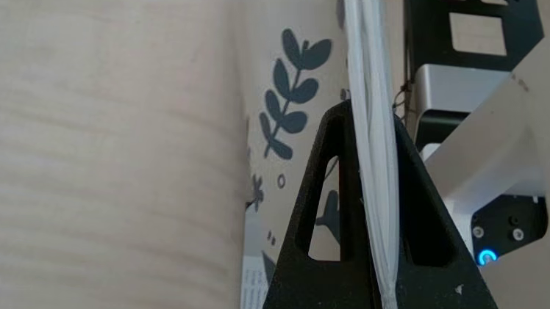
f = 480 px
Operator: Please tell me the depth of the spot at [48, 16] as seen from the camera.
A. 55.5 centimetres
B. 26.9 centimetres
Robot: B.
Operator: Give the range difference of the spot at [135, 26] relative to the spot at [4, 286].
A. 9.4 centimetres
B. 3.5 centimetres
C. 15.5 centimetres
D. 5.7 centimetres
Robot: D.
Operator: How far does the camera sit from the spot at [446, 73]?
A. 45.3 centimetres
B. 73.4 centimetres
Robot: A.
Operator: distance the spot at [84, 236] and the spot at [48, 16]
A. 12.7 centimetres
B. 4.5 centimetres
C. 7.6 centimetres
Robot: A.
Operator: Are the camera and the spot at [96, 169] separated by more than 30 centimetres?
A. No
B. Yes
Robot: A.
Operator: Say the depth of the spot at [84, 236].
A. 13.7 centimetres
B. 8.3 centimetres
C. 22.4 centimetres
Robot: C.
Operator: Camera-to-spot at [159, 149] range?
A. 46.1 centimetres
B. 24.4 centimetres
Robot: B.
